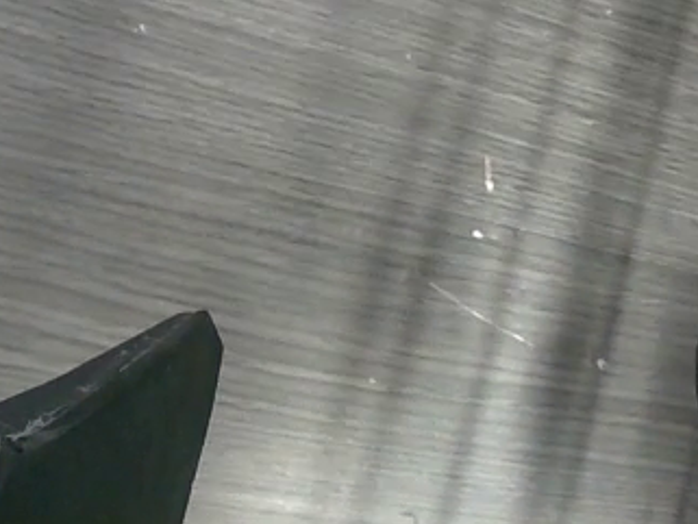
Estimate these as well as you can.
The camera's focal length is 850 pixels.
What's the as-the-crow-flies distance from the surface at (577, 83) to the surface at (262, 40)?
[A] 0.092 meters
[B] 0.052 meters
A

Give the depth of the surface at (607, 75) relative to the camera.
[A] 0.118 meters
[B] 0.249 meters
[C] 0.026 meters
[D] 0.056 meters
B

Camera distance of the surface at (579, 448)?
[A] 0.433 meters
[B] 0.251 meters
B

What's the distance from my viewpoint to the surface at (644, 264)?
[A] 0.253 meters
[B] 0.052 meters
[C] 0.554 meters
[D] 0.115 meters
A

What's the depth of the surface at (262, 40) in this frame?
[A] 0.231 meters
[B] 0.439 meters
[C] 0.832 meters
[D] 1.579 meters
A

What is the Euclidean distance between the surface at (401, 303) and the surface at (579, 448)?
[A] 0.186 meters
[B] 0.071 meters
[C] 0.115 meters
B

Distance of the surface at (401, 303) from the lens?
[A] 0.083 meters
[B] 0.141 meters
[C] 0.049 meters
[D] 0.240 meters
D

is the surface at (142, 401) closer than 0.07 meters to the camera
[A] Yes
[B] No
B

